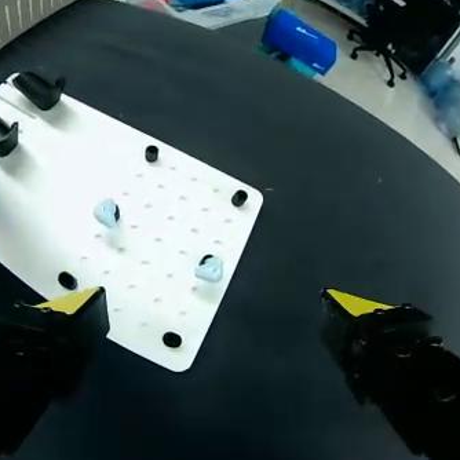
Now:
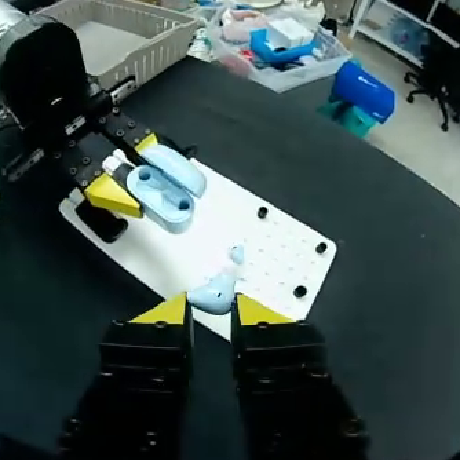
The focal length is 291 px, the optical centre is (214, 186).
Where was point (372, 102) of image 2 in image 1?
[311, 53]
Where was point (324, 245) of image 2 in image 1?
[243, 194]
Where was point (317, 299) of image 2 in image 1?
[238, 269]
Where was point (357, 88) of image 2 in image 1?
[294, 38]
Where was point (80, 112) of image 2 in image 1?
out of view
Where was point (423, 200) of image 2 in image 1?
[376, 140]
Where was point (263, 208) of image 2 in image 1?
[153, 148]
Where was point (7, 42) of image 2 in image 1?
moved
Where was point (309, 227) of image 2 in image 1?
[222, 172]
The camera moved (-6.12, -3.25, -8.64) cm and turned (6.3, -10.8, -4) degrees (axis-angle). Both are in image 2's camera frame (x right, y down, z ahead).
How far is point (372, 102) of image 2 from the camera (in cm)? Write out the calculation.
Same point in image 1: (311, 53)
Lens distortion: too large to triangulate
Estimated depth ≈ 115.7 cm
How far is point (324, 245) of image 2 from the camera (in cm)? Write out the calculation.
Same point in image 1: (243, 194)
Lens distortion: too large to triangulate
Estimated depth ≈ 31.2 cm
